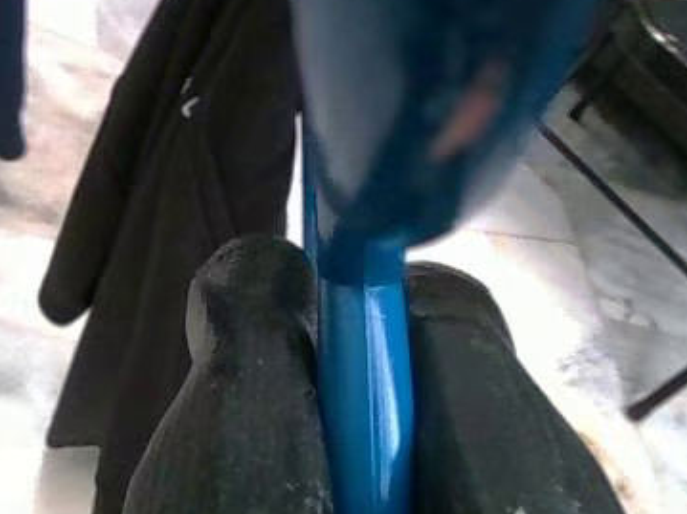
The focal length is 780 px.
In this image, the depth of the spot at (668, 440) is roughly 115.8 centimetres.
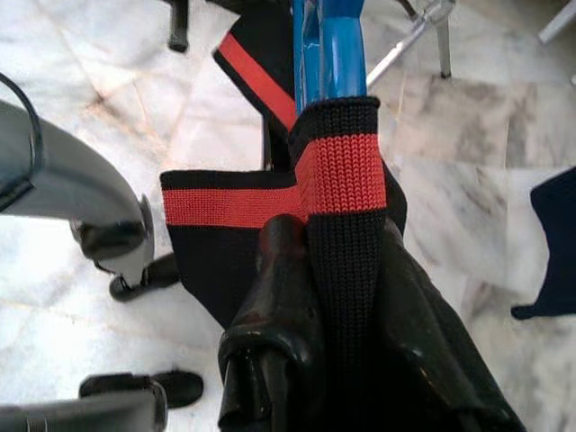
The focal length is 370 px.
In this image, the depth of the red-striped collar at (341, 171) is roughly 6.1 centimetres.
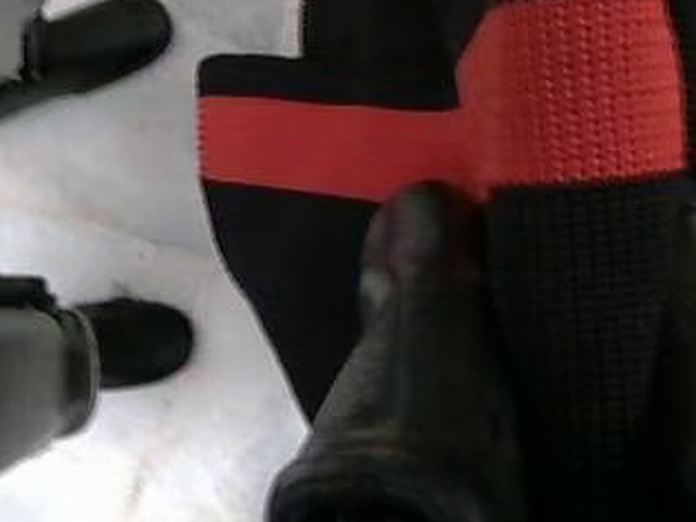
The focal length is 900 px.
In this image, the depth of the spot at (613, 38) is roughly 6.0 centimetres.
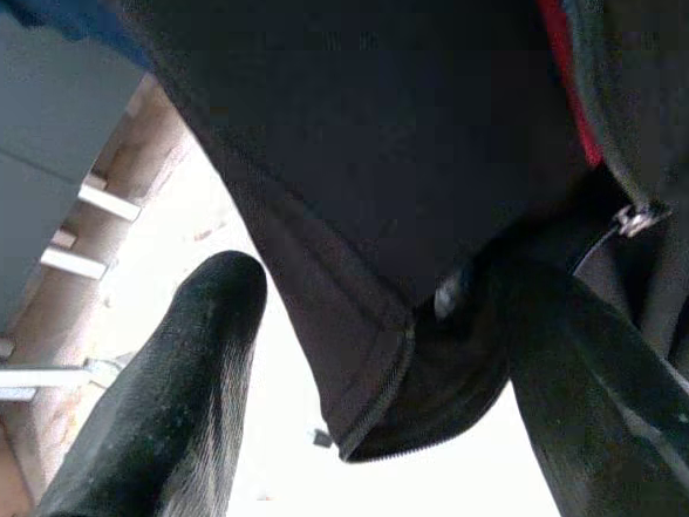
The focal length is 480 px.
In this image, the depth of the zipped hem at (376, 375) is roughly 9.8 centimetres.
